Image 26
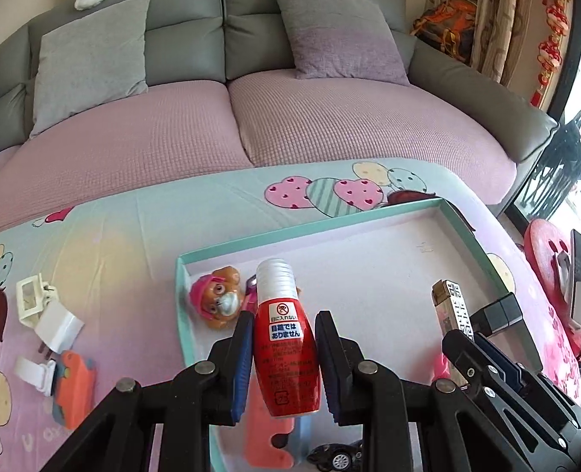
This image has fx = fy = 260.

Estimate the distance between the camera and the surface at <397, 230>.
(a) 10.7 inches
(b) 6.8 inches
a
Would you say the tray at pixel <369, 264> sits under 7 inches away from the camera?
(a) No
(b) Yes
a
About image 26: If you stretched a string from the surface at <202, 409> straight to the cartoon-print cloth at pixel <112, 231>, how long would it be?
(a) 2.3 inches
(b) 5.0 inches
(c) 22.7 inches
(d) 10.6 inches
d
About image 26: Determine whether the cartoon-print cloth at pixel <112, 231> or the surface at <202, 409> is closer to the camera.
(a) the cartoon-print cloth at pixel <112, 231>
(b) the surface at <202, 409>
b
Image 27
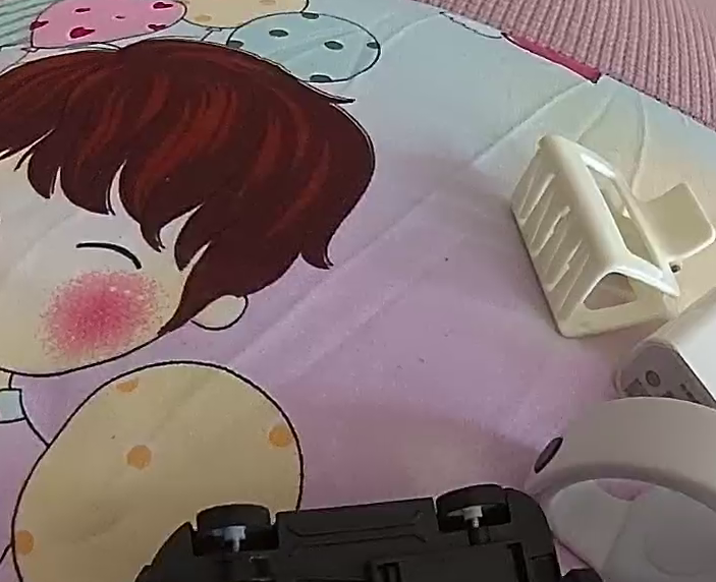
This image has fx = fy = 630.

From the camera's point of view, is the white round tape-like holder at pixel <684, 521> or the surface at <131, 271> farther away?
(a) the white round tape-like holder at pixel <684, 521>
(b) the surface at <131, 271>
b
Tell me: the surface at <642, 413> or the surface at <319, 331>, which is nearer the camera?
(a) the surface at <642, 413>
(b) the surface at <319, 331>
a
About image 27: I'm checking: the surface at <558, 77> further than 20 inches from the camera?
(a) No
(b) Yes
a
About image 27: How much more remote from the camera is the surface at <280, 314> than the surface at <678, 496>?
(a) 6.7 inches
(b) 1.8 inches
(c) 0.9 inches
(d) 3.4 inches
b
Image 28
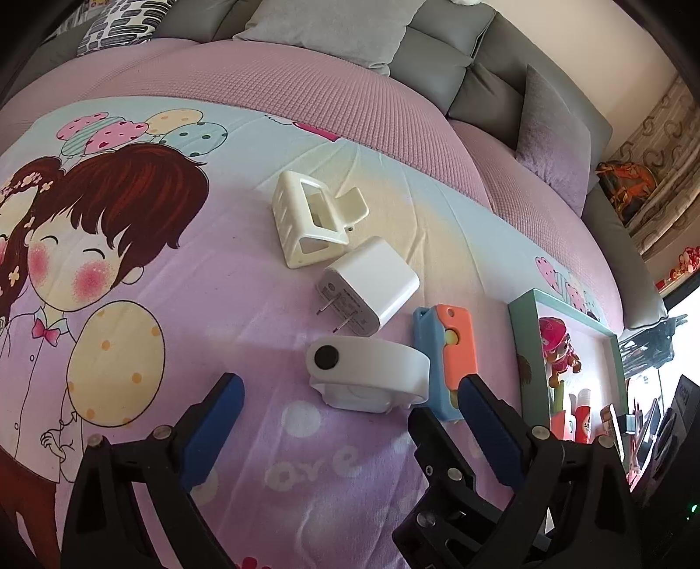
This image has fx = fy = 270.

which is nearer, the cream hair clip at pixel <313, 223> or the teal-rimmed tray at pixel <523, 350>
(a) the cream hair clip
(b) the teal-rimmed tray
a
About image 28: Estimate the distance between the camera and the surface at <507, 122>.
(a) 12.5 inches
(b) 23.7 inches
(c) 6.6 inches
b
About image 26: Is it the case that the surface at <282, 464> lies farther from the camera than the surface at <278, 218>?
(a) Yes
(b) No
b
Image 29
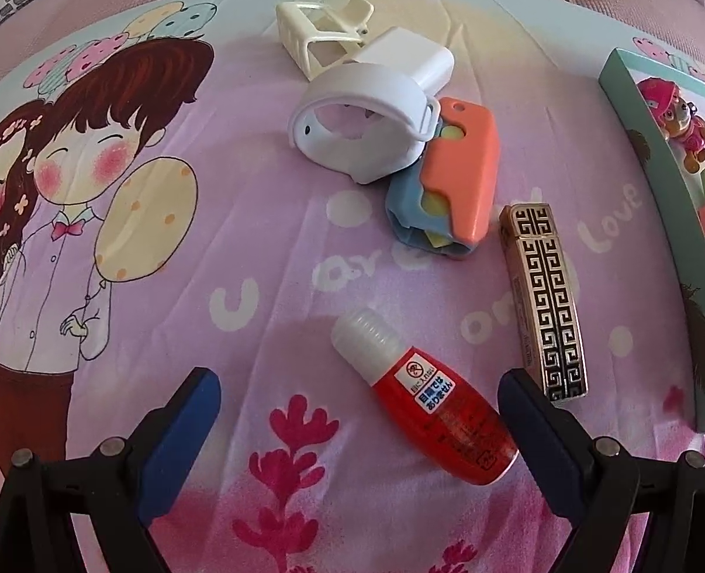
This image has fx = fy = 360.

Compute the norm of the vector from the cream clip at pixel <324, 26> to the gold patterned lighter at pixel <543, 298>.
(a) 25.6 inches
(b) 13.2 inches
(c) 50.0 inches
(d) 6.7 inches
d
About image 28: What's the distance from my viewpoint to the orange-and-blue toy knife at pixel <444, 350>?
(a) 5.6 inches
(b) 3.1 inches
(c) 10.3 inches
a
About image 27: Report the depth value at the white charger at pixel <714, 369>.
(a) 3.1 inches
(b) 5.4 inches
b
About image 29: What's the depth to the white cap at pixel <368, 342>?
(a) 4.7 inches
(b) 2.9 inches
a
